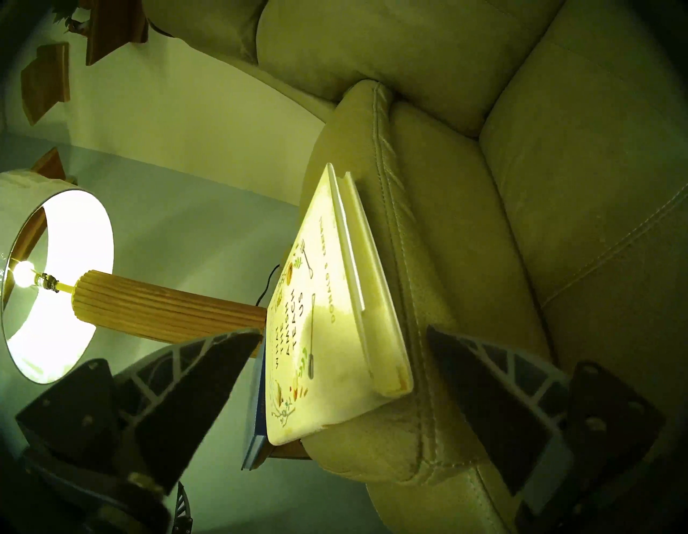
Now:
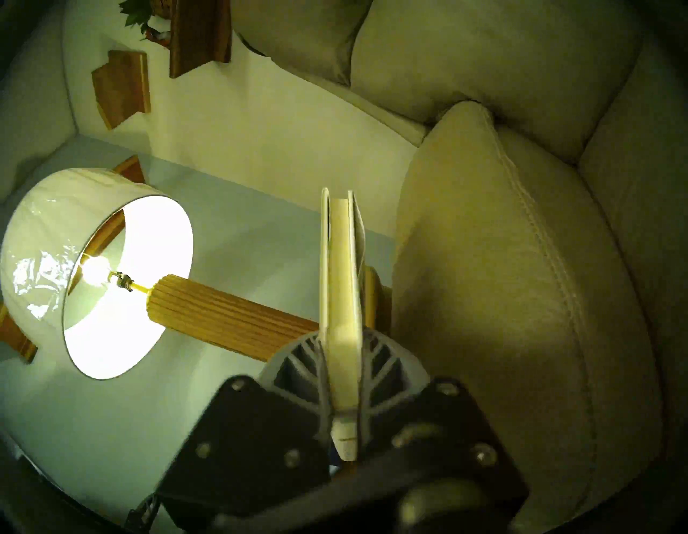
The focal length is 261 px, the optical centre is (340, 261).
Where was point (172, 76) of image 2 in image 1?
[89, 63]
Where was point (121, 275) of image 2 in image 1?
[46, 276]
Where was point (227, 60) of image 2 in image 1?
[144, 41]
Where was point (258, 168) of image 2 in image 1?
[180, 148]
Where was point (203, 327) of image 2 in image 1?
[131, 321]
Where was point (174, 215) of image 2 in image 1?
[92, 209]
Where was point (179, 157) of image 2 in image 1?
[98, 143]
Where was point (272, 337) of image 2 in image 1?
[202, 323]
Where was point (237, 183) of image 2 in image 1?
[160, 166]
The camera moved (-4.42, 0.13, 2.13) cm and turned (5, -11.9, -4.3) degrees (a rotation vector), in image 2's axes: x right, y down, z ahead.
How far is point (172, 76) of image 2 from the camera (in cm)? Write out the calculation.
Match in image 1: (89, 63)
Lens distortion: too large to triangulate
Depth: about 71.9 cm
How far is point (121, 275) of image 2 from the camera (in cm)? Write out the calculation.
Match in image 1: (46, 276)
Lens distortion: too large to triangulate
Depth: about 55.1 cm
